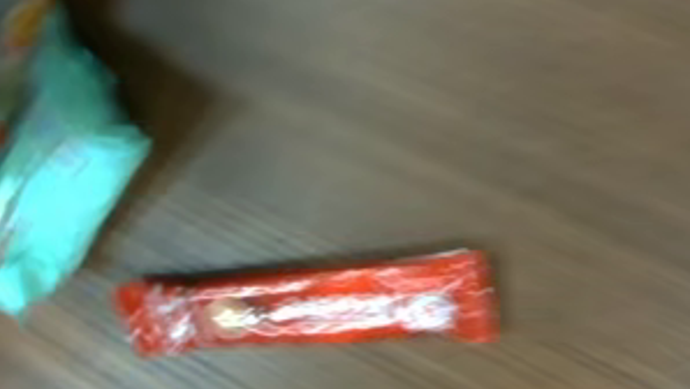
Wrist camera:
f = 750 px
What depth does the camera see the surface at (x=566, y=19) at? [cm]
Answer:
Estimated at 22.4 cm.
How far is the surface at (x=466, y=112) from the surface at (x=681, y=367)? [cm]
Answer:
approx 10.6 cm
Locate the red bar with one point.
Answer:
(x=304, y=306)
